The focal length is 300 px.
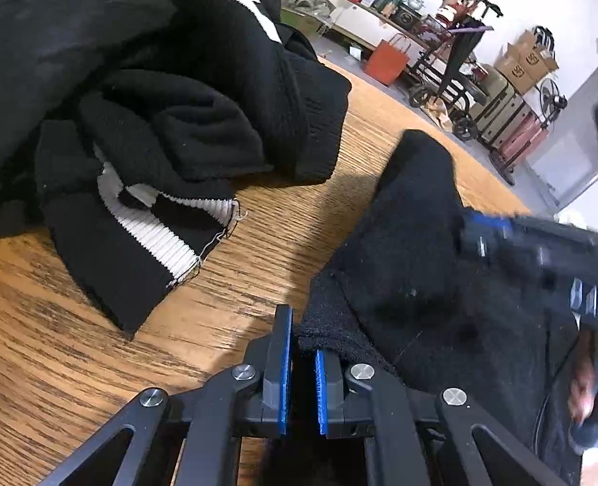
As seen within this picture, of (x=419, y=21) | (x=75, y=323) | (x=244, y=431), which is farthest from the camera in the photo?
(x=419, y=21)

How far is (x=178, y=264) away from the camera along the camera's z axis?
0.125 metres

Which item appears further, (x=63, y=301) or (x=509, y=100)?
(x=509, y=100)

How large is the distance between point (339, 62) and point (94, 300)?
1.981m

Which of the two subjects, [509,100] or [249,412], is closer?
[249,412]

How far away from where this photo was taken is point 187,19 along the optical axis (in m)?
0.103

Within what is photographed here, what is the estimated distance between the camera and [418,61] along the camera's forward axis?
1.699 m

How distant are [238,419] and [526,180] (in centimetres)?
377.7

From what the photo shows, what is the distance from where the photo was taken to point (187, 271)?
0.418ft

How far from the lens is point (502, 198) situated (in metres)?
0.433

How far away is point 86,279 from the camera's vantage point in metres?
0.101

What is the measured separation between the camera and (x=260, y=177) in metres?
0.182

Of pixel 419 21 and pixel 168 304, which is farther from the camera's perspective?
pixel 419 21

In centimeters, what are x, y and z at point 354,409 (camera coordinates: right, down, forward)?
(1.4, 4.2, 6.6)

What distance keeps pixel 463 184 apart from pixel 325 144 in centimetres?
26.7

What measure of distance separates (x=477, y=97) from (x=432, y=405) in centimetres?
248.4

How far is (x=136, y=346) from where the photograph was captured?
0.105 metres

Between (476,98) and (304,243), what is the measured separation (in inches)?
94.62

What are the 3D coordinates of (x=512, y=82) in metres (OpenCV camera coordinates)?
(1.998, -1.486, 1.936)

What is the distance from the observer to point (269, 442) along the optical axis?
10.2 centimetres

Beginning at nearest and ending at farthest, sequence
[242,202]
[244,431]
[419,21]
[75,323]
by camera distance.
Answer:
[244,431], [75,323], [242,202], [419,21]

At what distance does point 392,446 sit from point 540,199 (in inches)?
153.00

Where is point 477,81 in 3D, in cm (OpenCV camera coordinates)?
(157.0, -141.3, 199.0)
